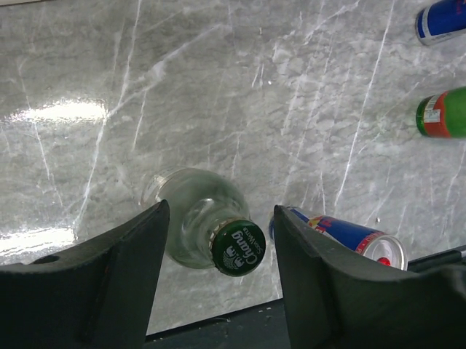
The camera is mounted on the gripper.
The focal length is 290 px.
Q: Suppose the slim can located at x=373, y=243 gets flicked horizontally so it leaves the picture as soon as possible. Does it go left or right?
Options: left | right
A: right
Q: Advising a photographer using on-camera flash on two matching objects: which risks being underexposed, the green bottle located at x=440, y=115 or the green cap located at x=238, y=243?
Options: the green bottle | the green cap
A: the green bottle
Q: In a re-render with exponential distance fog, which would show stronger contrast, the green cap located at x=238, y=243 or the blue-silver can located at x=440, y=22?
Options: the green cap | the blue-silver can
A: the green cap
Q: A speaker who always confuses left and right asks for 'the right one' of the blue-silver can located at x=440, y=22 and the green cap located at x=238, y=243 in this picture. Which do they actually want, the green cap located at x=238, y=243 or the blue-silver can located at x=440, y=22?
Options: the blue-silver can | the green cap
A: the green cap
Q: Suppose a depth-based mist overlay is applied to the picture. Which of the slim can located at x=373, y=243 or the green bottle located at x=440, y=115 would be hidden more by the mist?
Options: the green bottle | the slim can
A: the green bottle
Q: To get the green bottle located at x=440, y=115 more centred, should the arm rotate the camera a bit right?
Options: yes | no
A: yes
